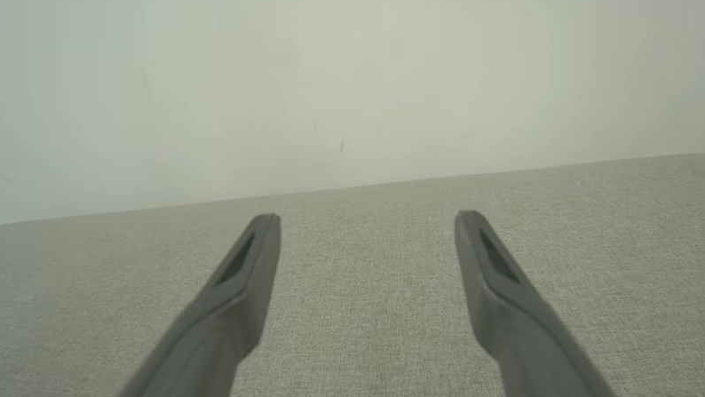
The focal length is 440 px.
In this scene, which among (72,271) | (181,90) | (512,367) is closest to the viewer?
(512,367)

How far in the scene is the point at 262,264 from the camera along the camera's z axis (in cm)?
9.8

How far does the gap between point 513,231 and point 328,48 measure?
0.390m

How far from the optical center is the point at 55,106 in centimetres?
71.0

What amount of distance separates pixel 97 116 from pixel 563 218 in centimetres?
68.5

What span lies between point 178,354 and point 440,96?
585 mm

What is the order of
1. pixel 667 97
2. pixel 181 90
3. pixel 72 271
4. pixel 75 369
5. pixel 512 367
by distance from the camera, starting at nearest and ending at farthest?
1. pixel 512 367
2. pixel 75 369
3. pixel 72 271
4. pixel 667 97
5. pixel 181 90

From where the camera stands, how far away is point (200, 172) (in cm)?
71.7

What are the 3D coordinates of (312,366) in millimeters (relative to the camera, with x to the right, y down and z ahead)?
(-23, 99, 257)

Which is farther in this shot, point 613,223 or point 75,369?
point 613,223

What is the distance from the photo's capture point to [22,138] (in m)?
0.742

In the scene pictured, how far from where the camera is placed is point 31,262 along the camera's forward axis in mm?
450

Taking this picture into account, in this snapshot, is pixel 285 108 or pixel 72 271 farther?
pixel 285 108

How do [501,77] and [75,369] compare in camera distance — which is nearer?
[75,369]

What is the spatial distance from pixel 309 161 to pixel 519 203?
0.370 meters

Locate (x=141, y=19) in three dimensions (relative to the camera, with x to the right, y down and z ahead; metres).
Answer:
(-0.292, -0.250, 0.637)

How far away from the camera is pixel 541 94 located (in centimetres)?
58.8

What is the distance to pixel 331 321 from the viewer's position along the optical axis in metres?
0.286

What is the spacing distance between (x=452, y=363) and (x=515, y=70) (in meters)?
0.464

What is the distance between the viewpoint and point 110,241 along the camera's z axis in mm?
465

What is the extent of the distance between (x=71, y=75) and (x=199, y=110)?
20.0 cm

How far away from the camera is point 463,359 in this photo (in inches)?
9.47

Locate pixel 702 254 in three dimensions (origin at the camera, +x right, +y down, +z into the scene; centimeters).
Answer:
(24.4, 3.9, 28.3)
